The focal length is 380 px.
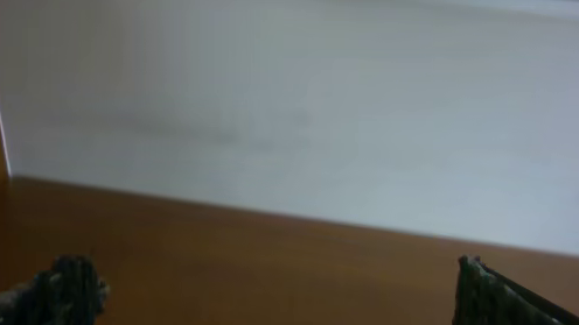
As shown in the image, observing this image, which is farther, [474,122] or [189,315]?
[474,122]

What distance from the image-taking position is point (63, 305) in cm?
8.2

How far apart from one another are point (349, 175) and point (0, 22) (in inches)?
24.75

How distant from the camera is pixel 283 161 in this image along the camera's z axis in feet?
2.059

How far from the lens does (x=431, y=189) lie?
616 mm

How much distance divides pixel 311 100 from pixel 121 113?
1.050 ft

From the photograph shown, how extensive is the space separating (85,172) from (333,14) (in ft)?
1.672

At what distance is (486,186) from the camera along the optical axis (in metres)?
0.605

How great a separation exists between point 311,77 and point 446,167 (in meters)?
0.256

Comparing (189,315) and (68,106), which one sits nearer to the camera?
(189,315)

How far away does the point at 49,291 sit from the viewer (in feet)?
0.254

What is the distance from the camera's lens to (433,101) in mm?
568

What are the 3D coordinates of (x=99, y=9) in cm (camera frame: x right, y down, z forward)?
(-29.9, -24.1, 57.9)

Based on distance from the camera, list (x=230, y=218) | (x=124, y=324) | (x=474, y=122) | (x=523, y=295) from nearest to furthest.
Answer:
1. (x=523, y=295)
2. (x=124, y=324)
3. (x=474, y=122)
4. (x=230, y=218)

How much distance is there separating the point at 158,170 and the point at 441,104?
47.8 cm

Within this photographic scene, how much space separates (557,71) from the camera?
0.534 metres

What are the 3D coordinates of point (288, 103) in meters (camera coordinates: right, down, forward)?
(-0.001, -0.094, 0.594)

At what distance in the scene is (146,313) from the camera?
16.39 inches

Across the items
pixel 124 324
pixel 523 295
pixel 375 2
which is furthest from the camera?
pixel 375 2

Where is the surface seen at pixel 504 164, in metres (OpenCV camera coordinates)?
(0.334, 0.003, 0.589)

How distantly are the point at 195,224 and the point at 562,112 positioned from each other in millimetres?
577

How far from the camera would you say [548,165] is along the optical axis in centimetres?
58.2
